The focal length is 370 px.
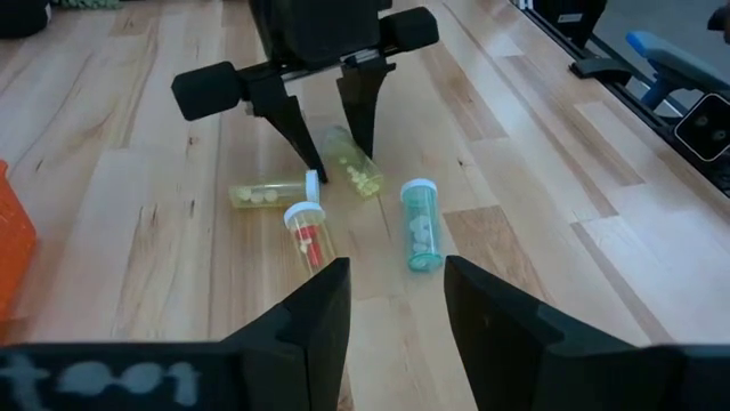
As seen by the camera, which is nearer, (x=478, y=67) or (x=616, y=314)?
(x=616, y=314)

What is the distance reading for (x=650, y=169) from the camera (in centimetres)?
31.2

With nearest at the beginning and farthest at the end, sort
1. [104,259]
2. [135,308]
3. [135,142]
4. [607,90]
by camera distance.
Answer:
[135,308], [104,259], [135,142], [607,90]

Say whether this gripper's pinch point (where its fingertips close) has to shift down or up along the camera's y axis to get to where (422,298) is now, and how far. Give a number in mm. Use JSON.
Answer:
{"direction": "down", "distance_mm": 36}

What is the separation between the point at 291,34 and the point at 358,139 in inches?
4.46

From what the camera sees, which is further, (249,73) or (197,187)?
(197,187)

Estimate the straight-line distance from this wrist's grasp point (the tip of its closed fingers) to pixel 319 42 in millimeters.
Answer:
148

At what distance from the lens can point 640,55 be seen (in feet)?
2.415

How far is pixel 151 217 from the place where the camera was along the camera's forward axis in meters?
0.265

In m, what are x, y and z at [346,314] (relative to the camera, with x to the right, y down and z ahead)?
(-0.005, 0.026, 0.092)

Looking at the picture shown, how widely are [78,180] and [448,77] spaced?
1.161ft

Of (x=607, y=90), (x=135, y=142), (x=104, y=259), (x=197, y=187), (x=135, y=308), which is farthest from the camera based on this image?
(x=607, y=90)

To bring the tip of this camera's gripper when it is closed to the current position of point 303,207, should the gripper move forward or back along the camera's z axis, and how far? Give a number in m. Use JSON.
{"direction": "forward", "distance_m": 0.132}

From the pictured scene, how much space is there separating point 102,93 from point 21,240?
195 mm

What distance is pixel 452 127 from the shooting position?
0.341 m

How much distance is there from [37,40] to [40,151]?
21.9cm

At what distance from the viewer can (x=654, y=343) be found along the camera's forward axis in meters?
0.215

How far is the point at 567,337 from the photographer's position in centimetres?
6.0

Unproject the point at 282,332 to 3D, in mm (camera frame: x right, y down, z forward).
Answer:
(-15, 21, 63)

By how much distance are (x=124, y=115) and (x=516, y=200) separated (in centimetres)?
35.5

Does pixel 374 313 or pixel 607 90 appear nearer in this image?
pixel 374 313

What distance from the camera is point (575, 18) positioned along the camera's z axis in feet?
2.106

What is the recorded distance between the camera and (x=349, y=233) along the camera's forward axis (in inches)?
10.26

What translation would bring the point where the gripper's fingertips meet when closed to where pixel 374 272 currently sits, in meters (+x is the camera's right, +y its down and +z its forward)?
(-0.006, 0.022, 0.132)

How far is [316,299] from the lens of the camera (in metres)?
0.077

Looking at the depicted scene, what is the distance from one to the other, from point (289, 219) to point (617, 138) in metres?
0.306

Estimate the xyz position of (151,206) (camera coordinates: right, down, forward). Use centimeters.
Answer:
(-16.1, -0.2, 27.2)
